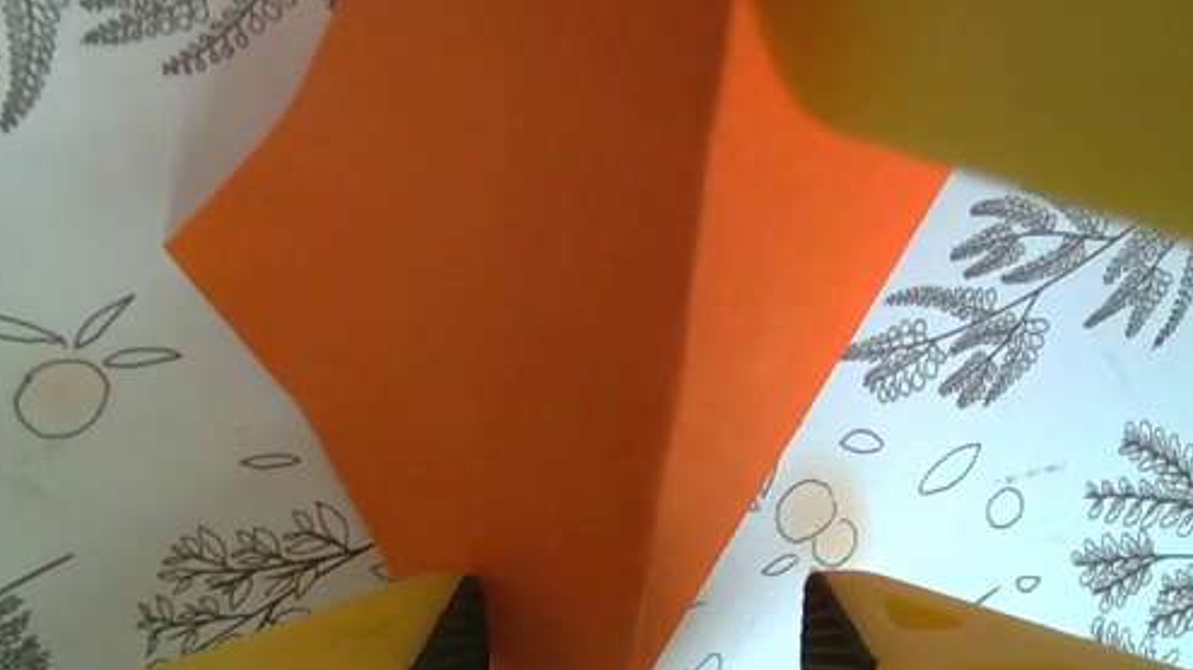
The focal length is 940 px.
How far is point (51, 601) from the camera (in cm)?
9.5
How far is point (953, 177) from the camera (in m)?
0.13
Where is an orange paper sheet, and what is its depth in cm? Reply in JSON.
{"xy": [553, 266], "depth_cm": 11.0}
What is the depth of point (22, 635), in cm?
9.4
